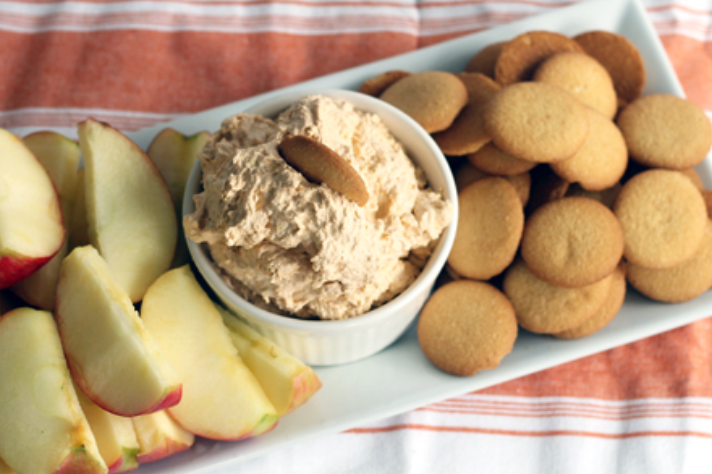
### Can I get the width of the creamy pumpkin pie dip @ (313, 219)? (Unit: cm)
approx. 8 cm

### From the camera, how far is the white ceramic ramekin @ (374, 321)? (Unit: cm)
approx. 34 cm

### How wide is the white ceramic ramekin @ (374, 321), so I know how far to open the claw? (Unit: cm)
approx. 10 cm

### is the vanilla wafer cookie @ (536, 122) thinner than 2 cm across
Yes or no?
no

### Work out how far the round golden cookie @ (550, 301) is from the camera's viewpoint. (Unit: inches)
approx. 15 in

